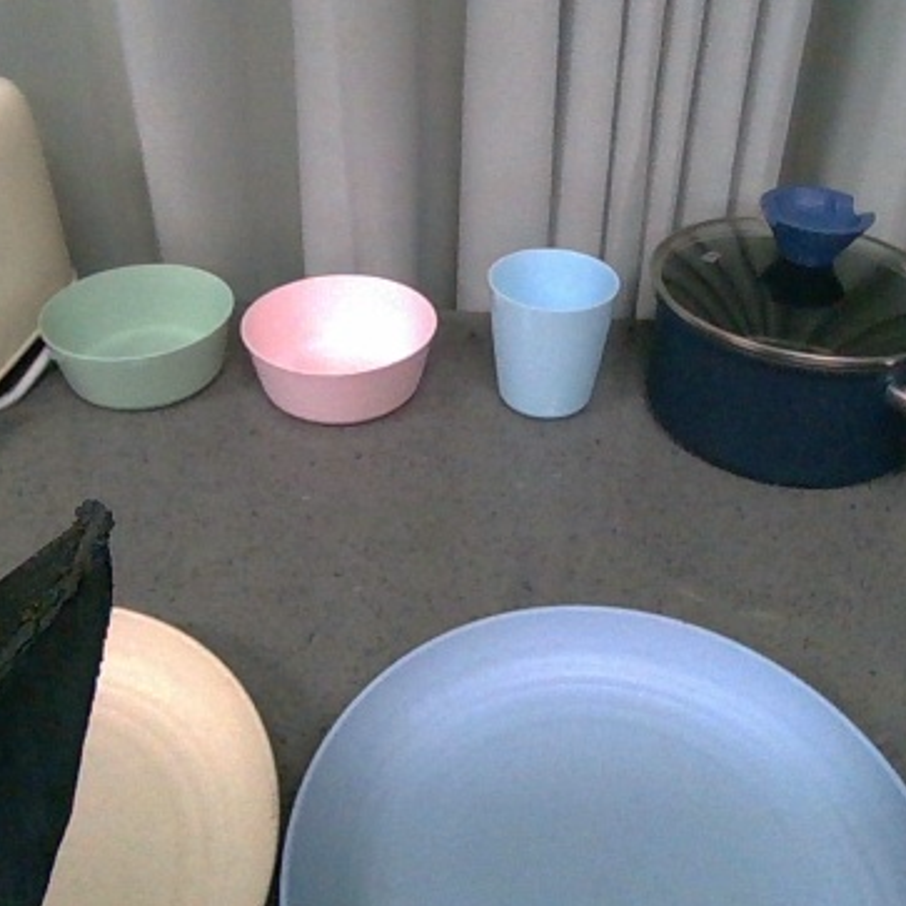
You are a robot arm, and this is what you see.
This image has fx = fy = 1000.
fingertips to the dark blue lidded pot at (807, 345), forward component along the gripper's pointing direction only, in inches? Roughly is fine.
14 in
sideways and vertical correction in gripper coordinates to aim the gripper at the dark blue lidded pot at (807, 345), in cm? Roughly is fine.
18 cm right and 19 cm down
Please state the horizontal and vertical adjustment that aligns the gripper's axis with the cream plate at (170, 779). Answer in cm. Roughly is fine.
11 cm left and 26 cm down
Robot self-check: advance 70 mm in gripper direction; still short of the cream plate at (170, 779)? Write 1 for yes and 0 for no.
1
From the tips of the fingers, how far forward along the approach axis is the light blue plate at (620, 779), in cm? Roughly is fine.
17 cm
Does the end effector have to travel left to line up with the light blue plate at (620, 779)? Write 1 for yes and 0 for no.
0
